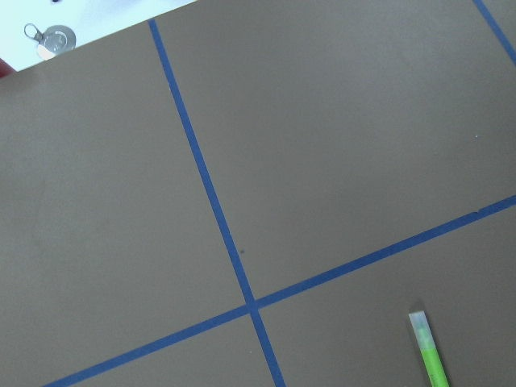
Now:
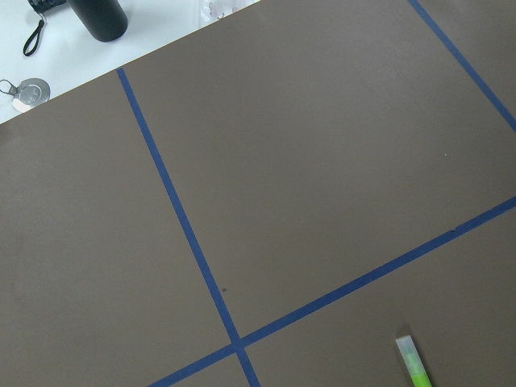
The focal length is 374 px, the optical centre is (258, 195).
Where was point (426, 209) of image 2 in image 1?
[452, 189]
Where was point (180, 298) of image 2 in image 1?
[198, 256]
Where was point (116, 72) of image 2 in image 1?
[148, 23]
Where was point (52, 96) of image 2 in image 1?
[77, 44]
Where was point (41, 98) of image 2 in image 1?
[66, 46]
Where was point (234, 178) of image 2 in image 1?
[259, 142]
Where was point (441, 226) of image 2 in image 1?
[465, 207]
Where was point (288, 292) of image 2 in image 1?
[305, 258]
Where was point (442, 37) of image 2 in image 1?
[485, 15]
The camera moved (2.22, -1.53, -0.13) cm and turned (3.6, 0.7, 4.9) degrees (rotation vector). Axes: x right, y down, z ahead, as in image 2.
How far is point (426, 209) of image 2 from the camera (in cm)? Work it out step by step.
Same point in image 1: (452, 189)
Lens distortion: small
Corrected for the turn = (452, 189) rotated by (-3.6, -0.7, -4.9) degrees = (446, 196)
Disparity in x = 446 - 426 = 20 px
Pixels from centre = 446 - 258 = 188 px
Depth = (focal length × move right - pixels from centre × move ahead) / disparity = (374 × 2.22 - 188 × (-0.13)) / 20 = (830.28 - (-24.44)) / 20 = 854.72 / 20 = 42.7 cm
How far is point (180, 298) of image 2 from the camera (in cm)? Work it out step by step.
Same point in image 1: (198, 256)
Lens distortion: small
Corrected for the turn = (198, 256) rotated by (-3.6, -0.7, -4.9) degrees = (199, 286)
Disparity in x = 199 - 180 = 19 px
Pixels from centre = 199 - 258 = -59 px
Depth = (focal length × move right - pixels from centre × move ahead) / disparity = (374 × 2.22 - (-59) × (-0.13)) / 19 = (830.28 - 7.67) / 19 = 822.61 / 19 = 43.3 cm
